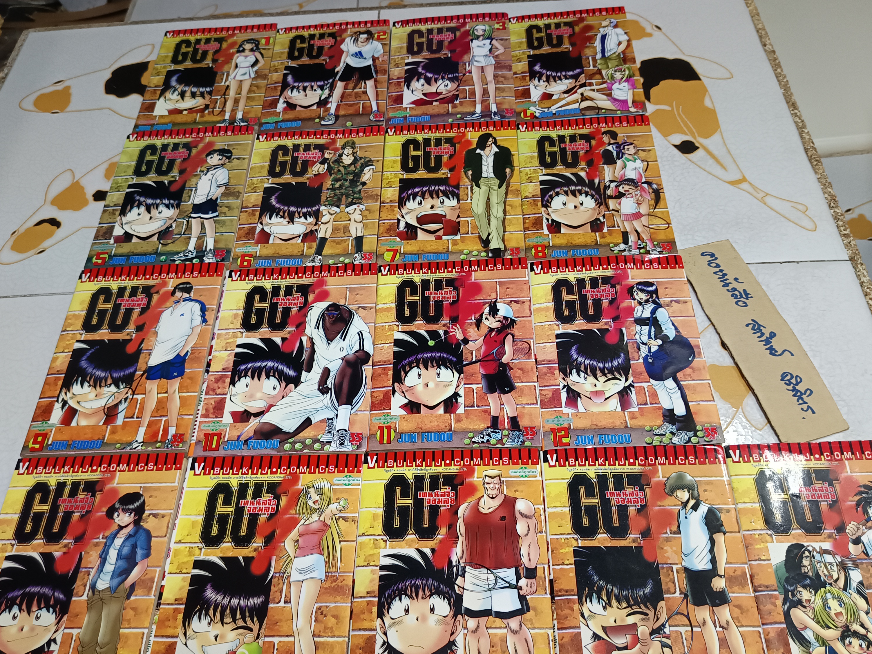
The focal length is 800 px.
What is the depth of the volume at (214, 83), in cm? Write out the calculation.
Opposite edges: (138, 84), (266, 84)
Actual span ≈ 13.4 cm
Span in the image = 266 − 138 = 128 px
Distance = focal length × actual span ÷ span in the image = 800 × 13.4 ÷ 128 = 83.8 cm
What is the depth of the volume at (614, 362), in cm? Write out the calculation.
Opposite edges: (536, 367), (707, 367)
Actual span ≈ 13.3 cm
Span in the image = 707 − 536 = 171 px
Distance = focal length × actual span ÷ span in the image = 800 × 13.3 ÷ 171 = 62.2 cm
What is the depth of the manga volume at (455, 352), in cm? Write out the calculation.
Opposite edges: (452, 260), (452, 449)
Actual span ≈ 14.8 cm
Span in the image = 449 − 260 = 189 px
Distance = focal length × actual span ÷ span in the image = 800 × 14.8 ÷ 189 = 62.6 cm
